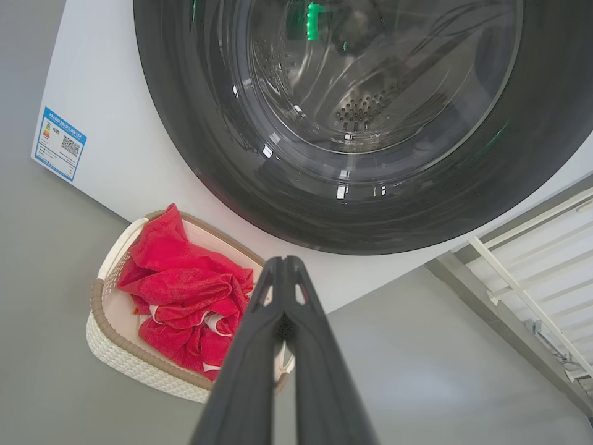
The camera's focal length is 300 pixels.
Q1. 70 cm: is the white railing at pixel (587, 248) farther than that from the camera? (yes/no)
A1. Yes

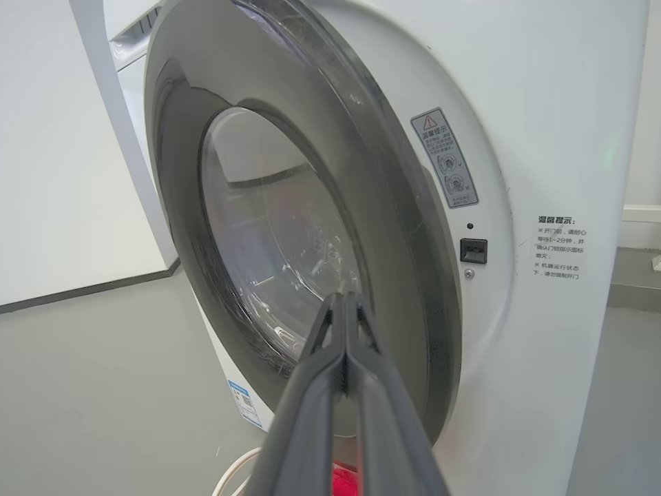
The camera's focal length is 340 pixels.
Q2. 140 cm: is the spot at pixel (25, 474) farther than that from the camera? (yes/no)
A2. No

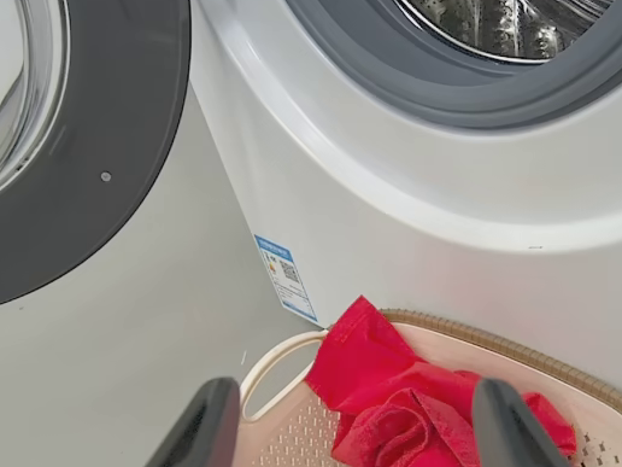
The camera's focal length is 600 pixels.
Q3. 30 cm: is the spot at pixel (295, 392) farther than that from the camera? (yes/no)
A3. Yes

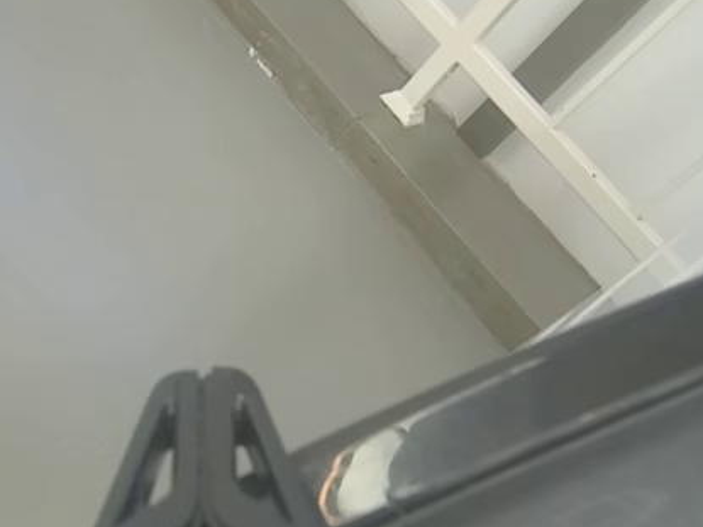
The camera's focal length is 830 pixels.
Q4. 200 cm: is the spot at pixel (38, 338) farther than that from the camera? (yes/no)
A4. No

